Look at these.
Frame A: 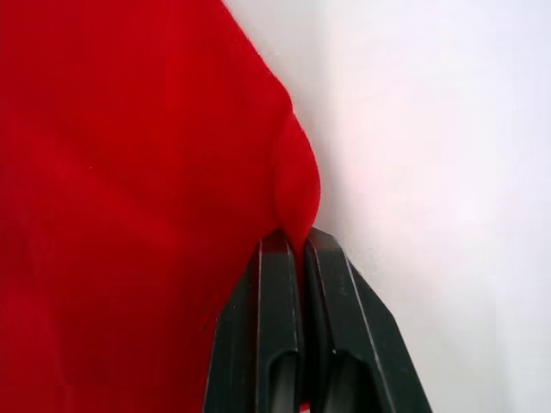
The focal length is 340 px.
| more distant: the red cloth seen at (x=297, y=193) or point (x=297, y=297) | red cloth seen at (x=297, y=193) |
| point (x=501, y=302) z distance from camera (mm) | 91 |
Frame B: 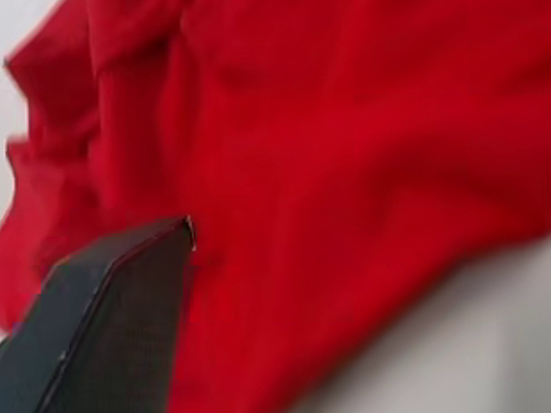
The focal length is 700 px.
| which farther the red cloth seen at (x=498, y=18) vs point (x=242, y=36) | point (x=242, y=36) |
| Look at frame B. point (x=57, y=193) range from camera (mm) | 281 |
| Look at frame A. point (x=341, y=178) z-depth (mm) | 98 |
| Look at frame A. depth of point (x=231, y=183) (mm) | 96 |
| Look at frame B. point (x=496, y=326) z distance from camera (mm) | 123 |
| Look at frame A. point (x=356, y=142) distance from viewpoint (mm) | 101 |
